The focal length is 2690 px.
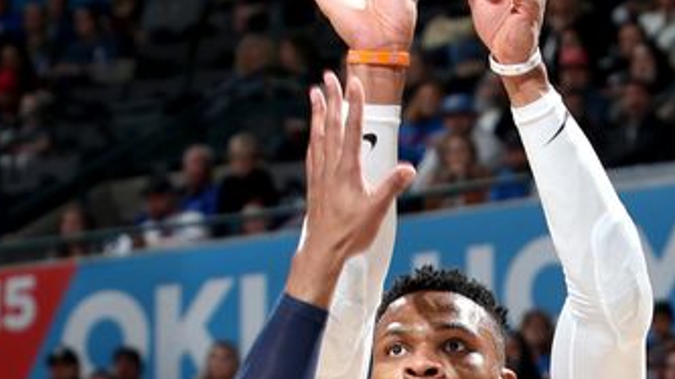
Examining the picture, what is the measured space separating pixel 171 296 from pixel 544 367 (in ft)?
11.2

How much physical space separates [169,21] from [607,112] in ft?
17.1

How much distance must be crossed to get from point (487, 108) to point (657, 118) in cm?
122

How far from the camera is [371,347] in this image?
4.70 metres

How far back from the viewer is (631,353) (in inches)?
187

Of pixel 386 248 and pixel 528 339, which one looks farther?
pixel 528 339

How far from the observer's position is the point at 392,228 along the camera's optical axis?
4.26 m

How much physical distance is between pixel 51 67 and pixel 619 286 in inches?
554

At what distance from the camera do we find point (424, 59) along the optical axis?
15.4 metres

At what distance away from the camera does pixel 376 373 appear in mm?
4764

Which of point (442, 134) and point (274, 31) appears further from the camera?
point (274, 31)

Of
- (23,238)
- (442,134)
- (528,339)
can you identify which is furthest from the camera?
(23,238)

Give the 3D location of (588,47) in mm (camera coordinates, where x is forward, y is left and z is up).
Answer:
(14632, -1372, 774)

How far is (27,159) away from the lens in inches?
680

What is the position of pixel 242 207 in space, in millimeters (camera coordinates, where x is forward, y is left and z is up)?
(14779, 522, -100)

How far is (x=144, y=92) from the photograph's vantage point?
698 inches

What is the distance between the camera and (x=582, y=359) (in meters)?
4.79

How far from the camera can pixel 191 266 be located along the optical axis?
48.9ft

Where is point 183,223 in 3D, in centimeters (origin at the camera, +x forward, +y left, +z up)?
(1461, 83, -19)

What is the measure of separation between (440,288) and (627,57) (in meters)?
9.51

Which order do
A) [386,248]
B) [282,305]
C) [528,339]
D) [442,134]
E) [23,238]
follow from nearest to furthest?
[282,305] → [386,248] → [528,339] → [442,134] → [23,238]

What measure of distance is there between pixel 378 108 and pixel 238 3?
13.2m

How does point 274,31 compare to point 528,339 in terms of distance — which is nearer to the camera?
point 528,339
